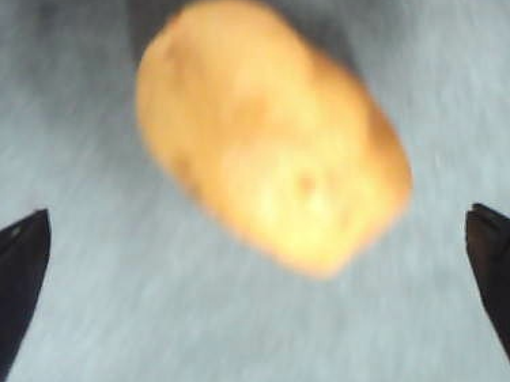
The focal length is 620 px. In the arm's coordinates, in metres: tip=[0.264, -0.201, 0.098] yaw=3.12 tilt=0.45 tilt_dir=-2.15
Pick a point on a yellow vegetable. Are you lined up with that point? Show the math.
Yellow vegetable: at (279, 142)
Going straight down, the gripper lands at: (225, 203)
Offset right in the image ~ 0.015 m
Offset up in the image ~ 0.016 m
Image right, in the arm's axes = (cos(yaw), sin(yaw)) = (cos(3.12), sin(3.12)) = (-1.000, 0.022)
Image up, in the arm's axes = (-sin(yaw), cos(yaw)) = (-0.022, -1.000)
Move = offset right * image right + offset up * image up = 0.015 * (-1.000, 0.022) + 0.016 * (-0.022, -1.000) = (-0.015, -0.016) m
Goal = tip + move = (0.264, -0.201) + (-0.015, -0.016) = (0.249, -0.217) m
Distance to move = sqrt((-0.015)**2 + (-0.016)**2) = 0.022 m
Lined up (within 0.02 m)? 0.022 >= 0.02, so no
